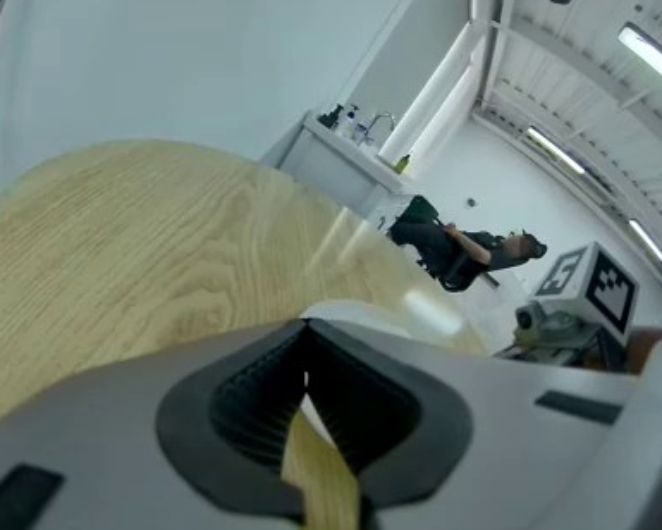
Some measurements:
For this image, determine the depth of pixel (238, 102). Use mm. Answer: Roughly 654 mm
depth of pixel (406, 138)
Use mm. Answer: Roughly 2198 mm
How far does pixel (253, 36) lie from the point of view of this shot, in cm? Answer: Roughly 50.8 cm
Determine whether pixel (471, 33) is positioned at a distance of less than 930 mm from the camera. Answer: No
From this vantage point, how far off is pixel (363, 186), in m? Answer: Roughly 0.874 m
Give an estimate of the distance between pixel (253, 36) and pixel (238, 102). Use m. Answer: Roughly 0.206 m
